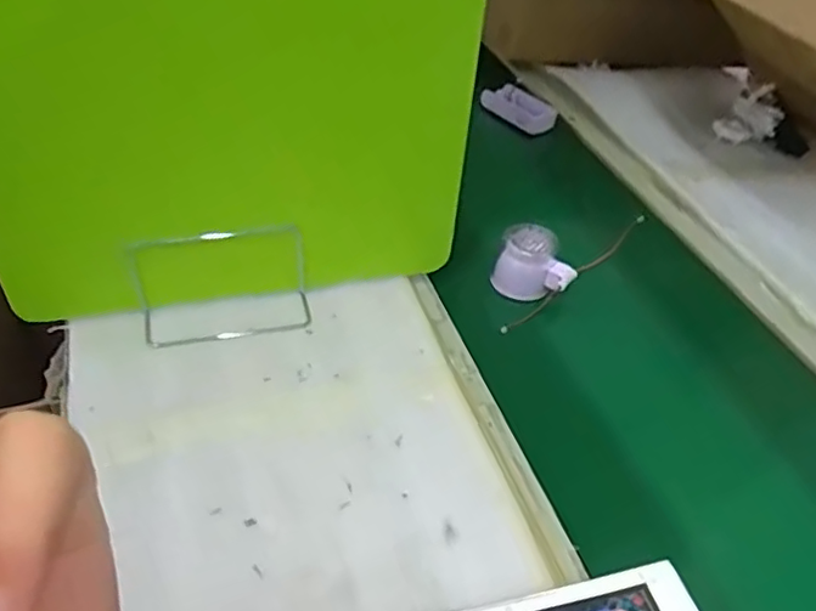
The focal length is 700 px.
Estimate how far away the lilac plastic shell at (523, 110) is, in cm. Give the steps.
Endpoints: (483, 90), (551, 130)
Real size ≈ 11.5 cm
Size in the image = √((551 - 483)² + (130 - 90)²) = 79 px
Distance = focal length · real size / size in the image = 700 · 11.5 / 79 = 101.9 cm
